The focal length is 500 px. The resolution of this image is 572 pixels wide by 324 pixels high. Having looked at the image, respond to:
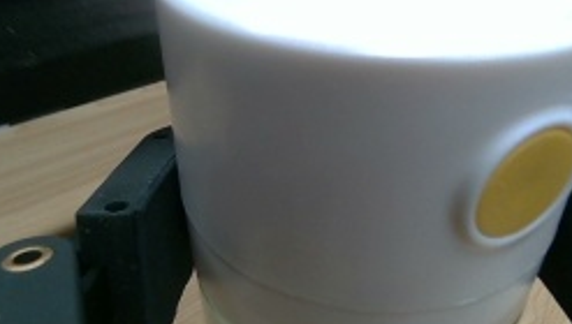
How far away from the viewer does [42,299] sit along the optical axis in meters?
0.063

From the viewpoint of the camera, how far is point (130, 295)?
75 millimetres

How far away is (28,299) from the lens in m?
0.063

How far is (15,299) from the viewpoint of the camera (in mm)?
63

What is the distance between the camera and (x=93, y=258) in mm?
74
